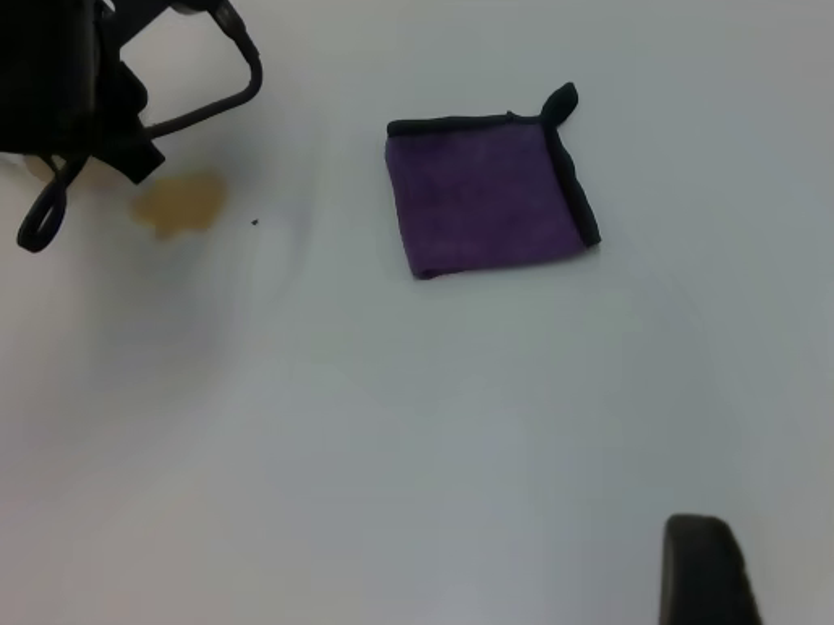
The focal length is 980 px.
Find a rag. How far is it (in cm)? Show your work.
Pixel: (481, 201)
Endpoints: (396, 206), (574, 170)
Size in the image = √((574 − 396)² + (206 − 170)²) = 182 px
Physical size ≈ 11.0 cm
Depth = focal length × physical size ÷ size in the image = 980 × 11.0 ÷ 182 = 59.2 cm
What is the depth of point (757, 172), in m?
0.609
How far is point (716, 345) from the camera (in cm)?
54.3
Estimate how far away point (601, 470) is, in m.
0.504
